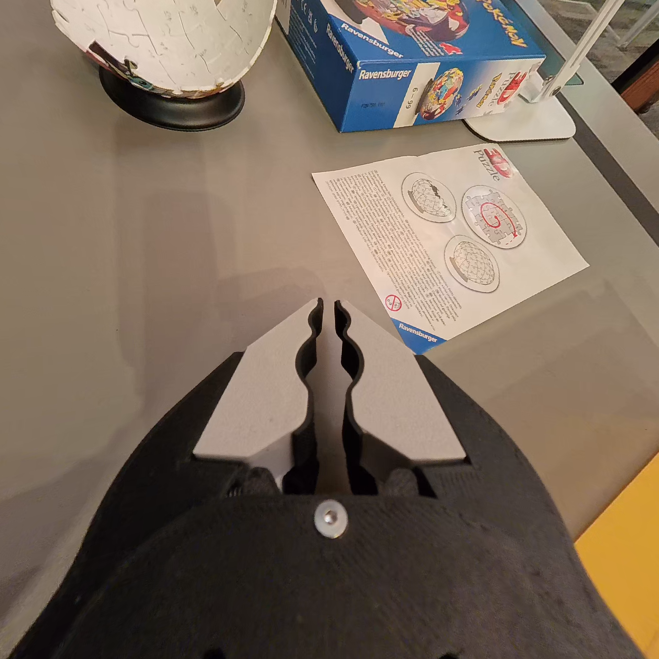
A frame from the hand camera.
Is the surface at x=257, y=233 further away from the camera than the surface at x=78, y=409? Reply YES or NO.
YES
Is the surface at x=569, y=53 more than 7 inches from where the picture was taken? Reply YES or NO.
YES
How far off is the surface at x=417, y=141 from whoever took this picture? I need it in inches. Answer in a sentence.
Seen from the camera, the surface at x=417, y=141 lies at a depth of 9.7 inches.
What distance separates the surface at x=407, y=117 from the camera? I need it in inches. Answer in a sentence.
Along the camera's viewing axis, the surface at x=407, y=117 is 9.3 inches out.
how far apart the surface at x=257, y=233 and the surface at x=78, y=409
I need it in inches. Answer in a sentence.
Measured in 3D, the distance from the surface at x=257, y=233 to the surface at x=78, y=409 is 5.1 inches.
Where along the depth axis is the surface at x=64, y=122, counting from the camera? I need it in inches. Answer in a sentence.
From the viewpoint of this photo, the surface at x=64, y=122 is 6.6 inches away.
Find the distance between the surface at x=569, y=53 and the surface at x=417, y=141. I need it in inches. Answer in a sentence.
distance from the surface at x=569, y=53 to the surface at x=417, y=141 is roughly 15.3 inches
